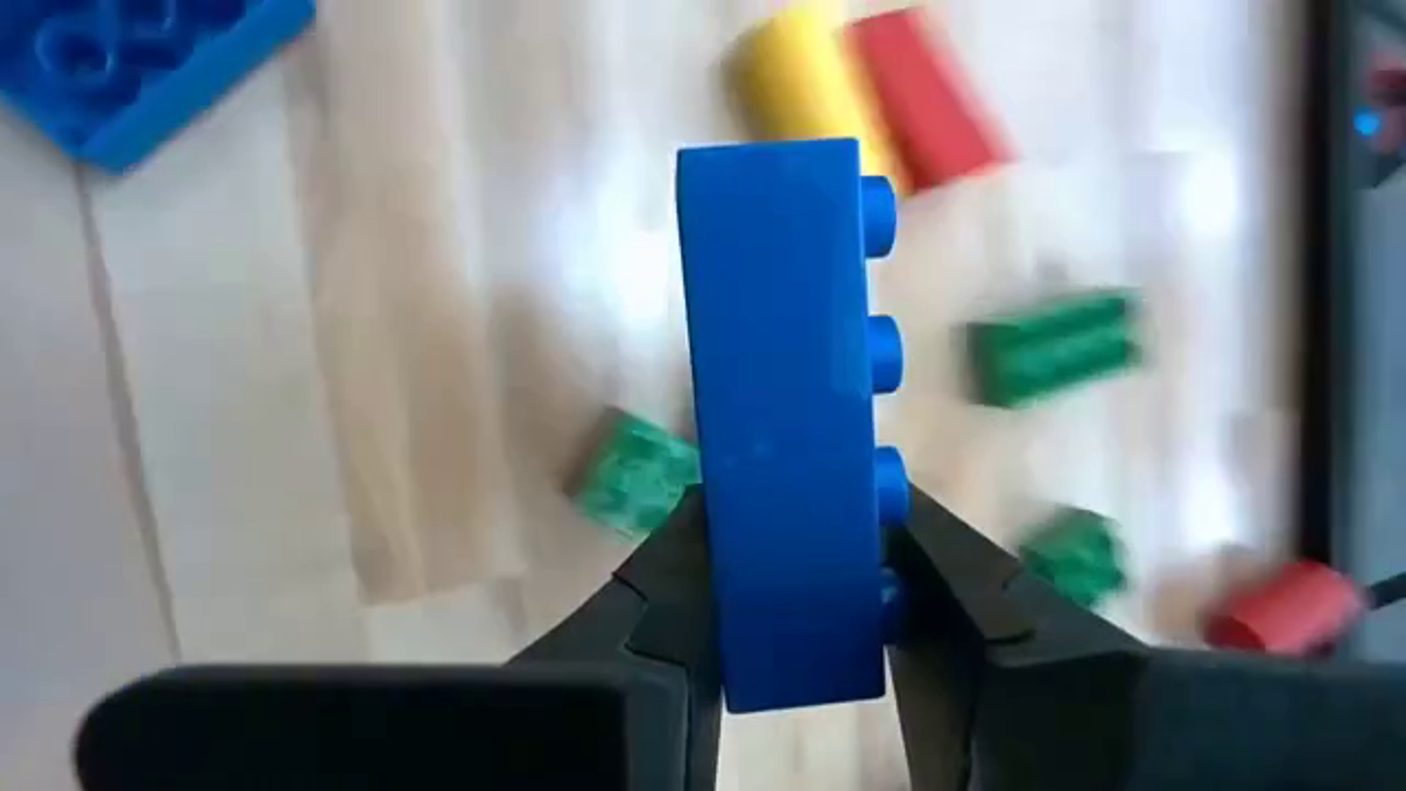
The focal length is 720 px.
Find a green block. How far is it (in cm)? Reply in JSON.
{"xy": [1042, 350], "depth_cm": 25.6}
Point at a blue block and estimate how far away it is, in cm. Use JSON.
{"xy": [787, 220], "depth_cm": 7.3}
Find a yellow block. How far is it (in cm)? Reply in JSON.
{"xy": [798, 80], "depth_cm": 20.7}
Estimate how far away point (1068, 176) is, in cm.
27.9
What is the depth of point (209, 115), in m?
0.179
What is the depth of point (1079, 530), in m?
0.273
